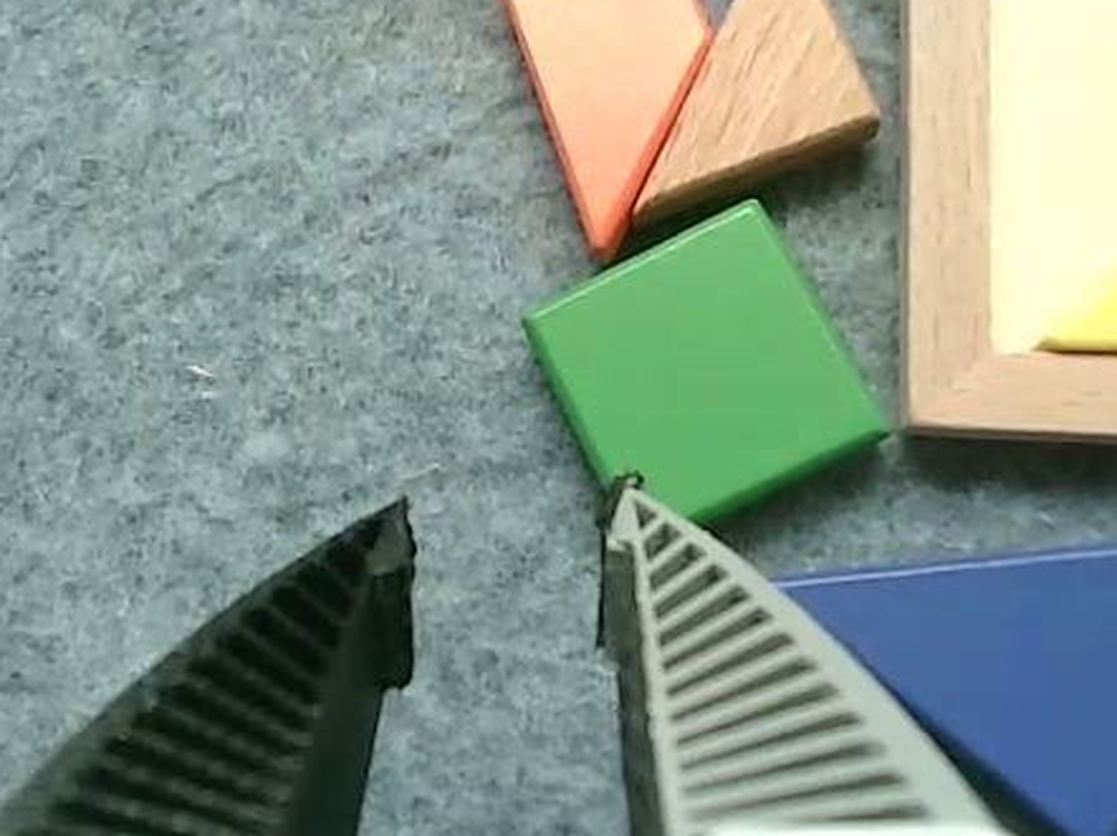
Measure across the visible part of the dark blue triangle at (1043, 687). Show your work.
Physical span ≈ 3.0 cm
Endpoints: (1031, 553), (1056, 827)
Span in the image = √((1056 - 1031)² + (827 - 553)²) = 275 px
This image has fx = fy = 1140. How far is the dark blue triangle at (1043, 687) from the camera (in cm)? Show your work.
Distance = focal length × physical span / span in the image = 1140 × 3.0 / 275 = 12.4 cm
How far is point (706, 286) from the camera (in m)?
0.149
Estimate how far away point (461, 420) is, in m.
0.161
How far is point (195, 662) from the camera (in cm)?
9.5
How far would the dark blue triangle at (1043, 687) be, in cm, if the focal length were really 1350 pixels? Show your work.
Distance = focal length × physical span / span in the image = 1350 × 3.0 / 275 = 14.7 cm
